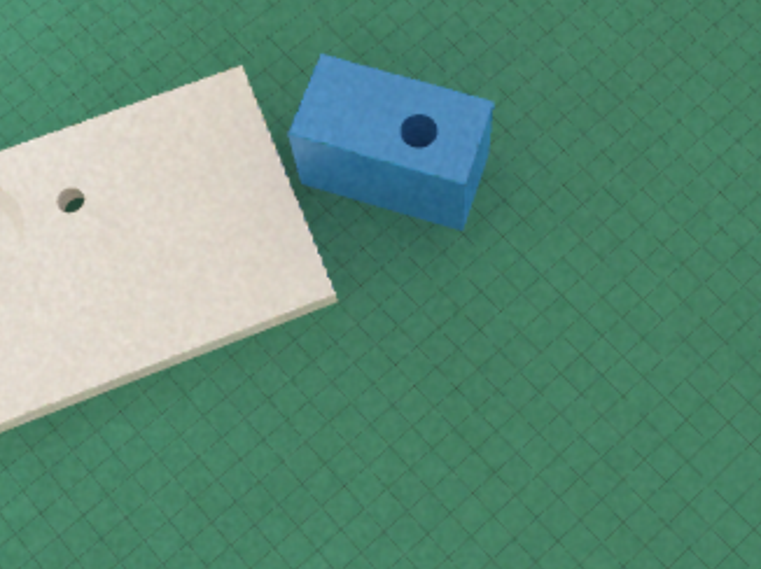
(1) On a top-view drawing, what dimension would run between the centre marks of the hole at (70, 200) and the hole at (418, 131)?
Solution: 13.7 cm.
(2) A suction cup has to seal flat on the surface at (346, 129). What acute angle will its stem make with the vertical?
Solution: 0 deg.
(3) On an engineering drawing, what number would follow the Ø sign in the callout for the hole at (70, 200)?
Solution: 1.1 cm.
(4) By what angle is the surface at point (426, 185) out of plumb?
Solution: 1 deg.
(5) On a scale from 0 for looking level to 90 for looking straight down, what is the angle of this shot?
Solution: 70 deg.
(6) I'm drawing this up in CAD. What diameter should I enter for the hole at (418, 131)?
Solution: 1.4 cm.
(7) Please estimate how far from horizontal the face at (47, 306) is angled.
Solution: 0 deg.
